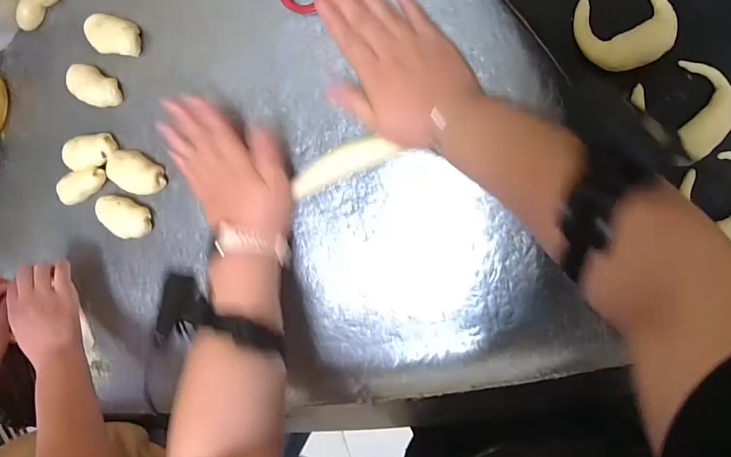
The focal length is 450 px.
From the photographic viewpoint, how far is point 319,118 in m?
0.396

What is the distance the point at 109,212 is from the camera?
446 millimetres

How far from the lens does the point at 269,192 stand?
15.04 inches

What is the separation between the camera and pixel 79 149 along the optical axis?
0.439 m

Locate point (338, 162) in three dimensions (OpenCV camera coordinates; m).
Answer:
(-0.023, -0.059, 0.397)

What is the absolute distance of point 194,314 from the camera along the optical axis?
334mm

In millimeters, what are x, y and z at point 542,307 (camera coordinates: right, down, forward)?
(160, 66, 380)

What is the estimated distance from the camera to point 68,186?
45.7 cm

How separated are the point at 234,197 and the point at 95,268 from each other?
25.6cm

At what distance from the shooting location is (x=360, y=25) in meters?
0.329

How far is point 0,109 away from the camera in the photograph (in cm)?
48.4

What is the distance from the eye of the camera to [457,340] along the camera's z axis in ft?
1.339

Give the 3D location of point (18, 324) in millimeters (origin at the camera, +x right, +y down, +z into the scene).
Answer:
(-387, 96, 390)

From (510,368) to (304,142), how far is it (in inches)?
10.98
